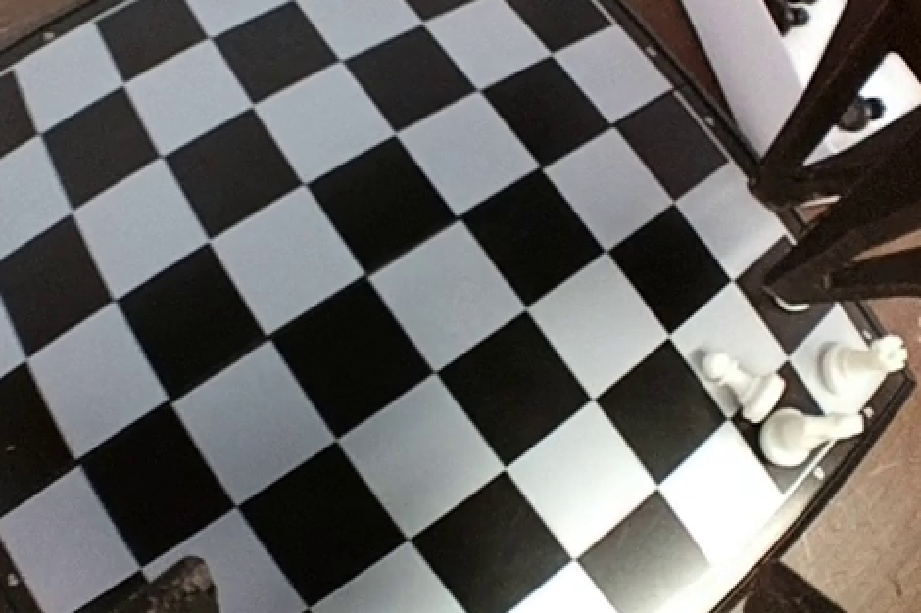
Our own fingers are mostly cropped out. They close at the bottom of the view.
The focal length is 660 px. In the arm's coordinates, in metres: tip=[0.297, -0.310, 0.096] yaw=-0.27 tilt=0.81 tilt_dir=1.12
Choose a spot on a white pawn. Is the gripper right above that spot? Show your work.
White pawn: pixel (757, 392)
Where the gripper would land: (431, 567)
Error right in the picture ≈ 0.099 m
Error up in the picture ≈ 0.048 m
Picture right, in the arm's axes = (cos(yaw), sin(yaw)) = (cos(-0.27), sin(-0.27)) = (0.964, -0.267)
Picture up, in the arm's axes = (-sin(yaw), cos(yaw)) = (0.267, 0.964)
Move = error right * picture right + error up * picture up = 0.099 * (0.964, -0.267) + 0.048 * (0.267, 0.964) = (0.108, 0.020) m
Target = tip + move = (0.297, -0.310) + (0.108, 0.020) = (0.405, -0.290) m
Distance to move = sqrt(0.108^2 + 0.020^2) = 0.110 m
Lined up (within 0.02 m)? 0.110 >= 0.02, so no
